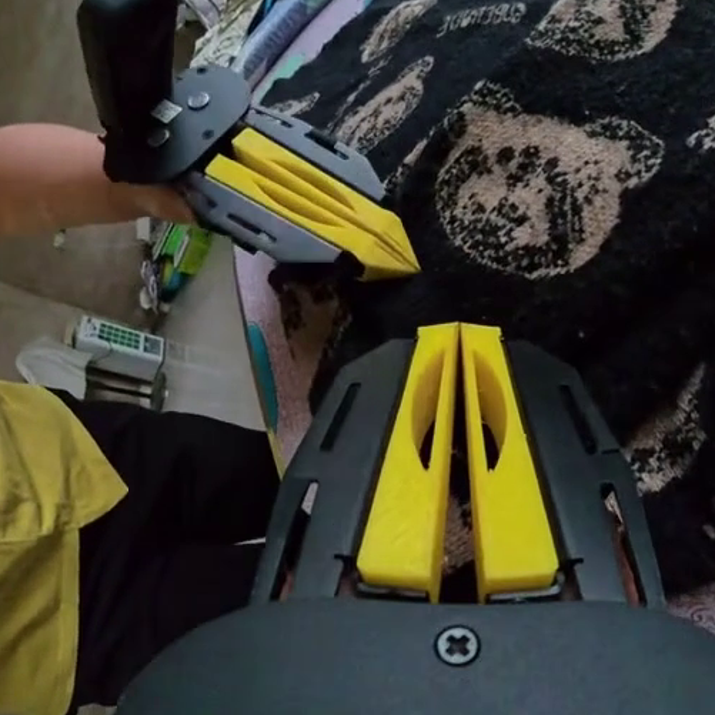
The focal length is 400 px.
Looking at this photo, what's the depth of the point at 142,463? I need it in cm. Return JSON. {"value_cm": 50.3}
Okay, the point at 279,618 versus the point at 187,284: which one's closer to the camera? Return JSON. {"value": "point at 279,618"}
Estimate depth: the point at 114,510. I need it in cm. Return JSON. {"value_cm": 44.0}
